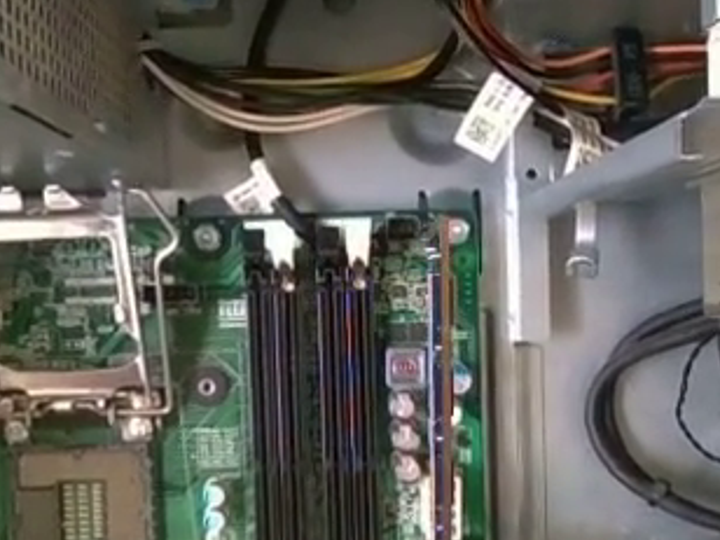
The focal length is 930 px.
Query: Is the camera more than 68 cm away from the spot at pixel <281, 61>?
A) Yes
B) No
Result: B)
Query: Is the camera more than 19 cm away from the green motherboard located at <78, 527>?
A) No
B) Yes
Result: B)
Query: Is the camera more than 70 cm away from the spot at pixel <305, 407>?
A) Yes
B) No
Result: B)
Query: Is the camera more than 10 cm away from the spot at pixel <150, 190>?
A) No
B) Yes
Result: B)
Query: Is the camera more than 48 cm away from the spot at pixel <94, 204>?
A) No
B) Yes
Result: A)
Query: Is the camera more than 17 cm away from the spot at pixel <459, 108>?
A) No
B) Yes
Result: B)
